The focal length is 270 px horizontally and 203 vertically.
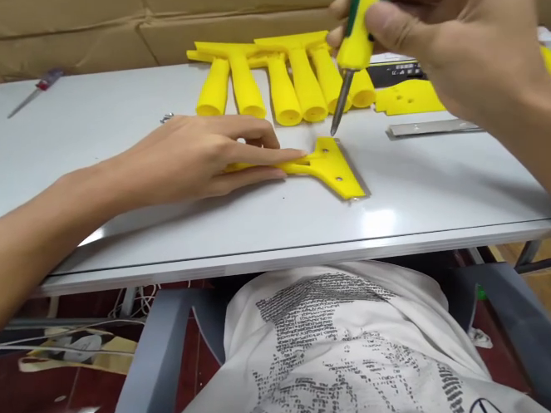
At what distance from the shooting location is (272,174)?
239 millimetres

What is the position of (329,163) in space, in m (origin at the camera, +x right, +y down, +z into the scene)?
(0.053, -0.053, 0.247)

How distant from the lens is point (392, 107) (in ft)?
0.934

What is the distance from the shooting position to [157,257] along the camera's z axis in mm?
240

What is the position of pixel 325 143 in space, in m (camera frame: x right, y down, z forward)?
(0.052, -0.083, 0.265)

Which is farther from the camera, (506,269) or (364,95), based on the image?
(506,269)

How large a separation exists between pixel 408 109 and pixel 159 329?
0.486 metres

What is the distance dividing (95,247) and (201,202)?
3.93 inches

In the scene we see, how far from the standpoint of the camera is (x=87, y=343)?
0.833 meters

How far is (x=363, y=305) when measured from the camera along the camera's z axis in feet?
1.076

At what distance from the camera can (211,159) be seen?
0.629 feet

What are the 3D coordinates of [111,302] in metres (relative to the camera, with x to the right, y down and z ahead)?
(-0.606, 0.484, 1.076)

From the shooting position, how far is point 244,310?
16.12 inches

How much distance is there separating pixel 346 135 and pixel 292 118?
0.063 metres

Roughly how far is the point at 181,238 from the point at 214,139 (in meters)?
0.116

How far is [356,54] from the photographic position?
0.585 ft

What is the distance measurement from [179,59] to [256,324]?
51.6 centimetres

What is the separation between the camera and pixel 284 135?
0.300 m

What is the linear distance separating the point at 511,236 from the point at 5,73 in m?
0.674
